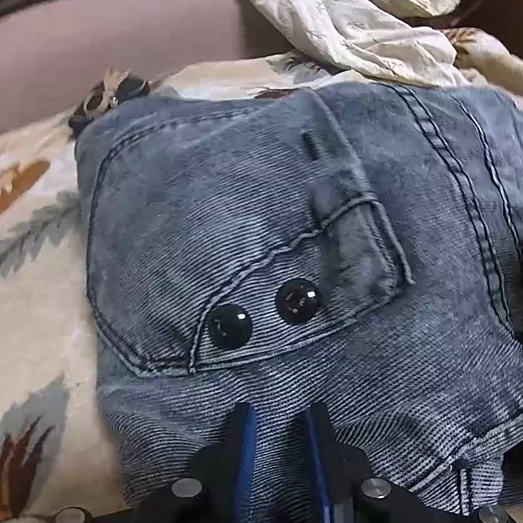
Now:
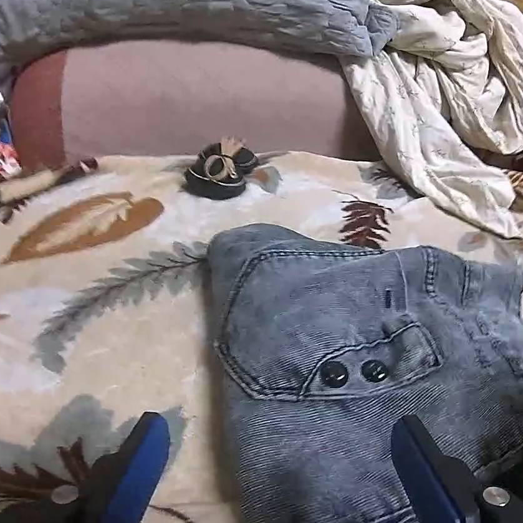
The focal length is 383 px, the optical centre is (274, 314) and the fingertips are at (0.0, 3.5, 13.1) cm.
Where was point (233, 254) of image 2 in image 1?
[86, 161]
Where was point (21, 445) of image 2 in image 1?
out of view
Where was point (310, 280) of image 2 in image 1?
[173, 168]
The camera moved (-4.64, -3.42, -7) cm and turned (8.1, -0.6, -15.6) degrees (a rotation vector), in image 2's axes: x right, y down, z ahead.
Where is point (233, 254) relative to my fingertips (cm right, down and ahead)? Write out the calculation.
Same point in image 1: (86, 161)
Lens distortion: too large to triangulate
Depth ≈ 26.4 cm
Right of the camera = (x − centre x) × depth ÷ focal length = (233 − 274) × 26.4 ÷ 383 = -2.8 cm
Down from the camera = (y − centre y) × depth ÷ focal length = (254 − 314) × 26.4 ÷ 383 = -4.1 cm
From the fingertips = (right, down, depth) − fingertips = (-2.8, -4.1, 26.4) − (0.0, 3.5, 13.1) = (-2.8, -7.6, 13.3) cm
Between the fingers? no
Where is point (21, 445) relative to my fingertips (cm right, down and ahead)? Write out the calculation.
Same point in image 1: out of view, so can't triangulate
Depth ≈ 18.1 cm
Right of the camera ≈ -15.0 cm
Down from the camera ≈ 7.8 cm
From the fingertips = (right, down, depth) − fingertips = (-15.0, 7.8, 18.1) − (0.0, 3.5, 13.1) = (-15.0, 4.3, 5.0) cm
Between the fingers? no
